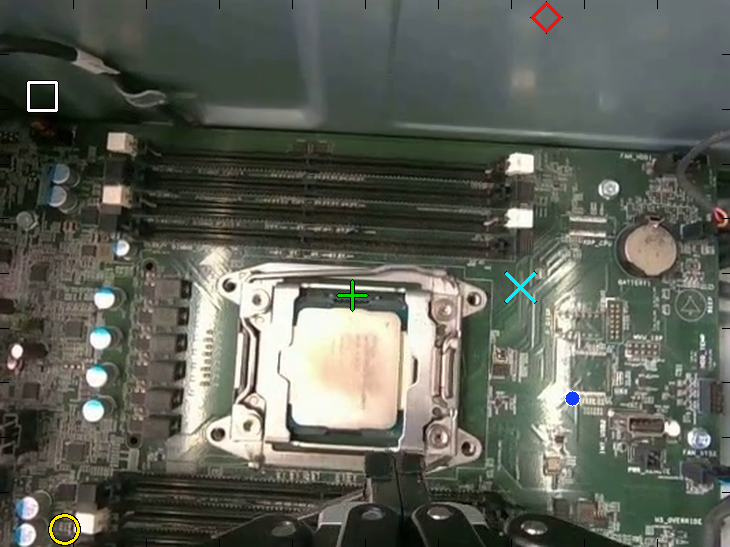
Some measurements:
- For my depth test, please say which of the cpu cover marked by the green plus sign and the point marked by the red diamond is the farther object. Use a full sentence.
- Comparing the point marked by the red diamond and the cpu cover marked by the green plus sign, the more distant object is the cpu cover marked by the green plus sign.
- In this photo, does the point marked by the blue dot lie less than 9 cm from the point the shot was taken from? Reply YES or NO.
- NO
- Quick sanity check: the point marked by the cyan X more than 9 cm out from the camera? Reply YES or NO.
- YES
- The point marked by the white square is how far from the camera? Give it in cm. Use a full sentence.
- The distance from the camera to the point marked by the white square comes out to 19.2 cm.
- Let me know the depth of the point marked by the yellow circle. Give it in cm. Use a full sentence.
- The point marked by the yellow circle appears at a camera distance of 19.8 cm.
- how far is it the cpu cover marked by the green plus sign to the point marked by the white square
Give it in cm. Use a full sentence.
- The direct distance between the cpu cover marked by the green plus sign and the point marked by the white square works out to 13.4 cm.
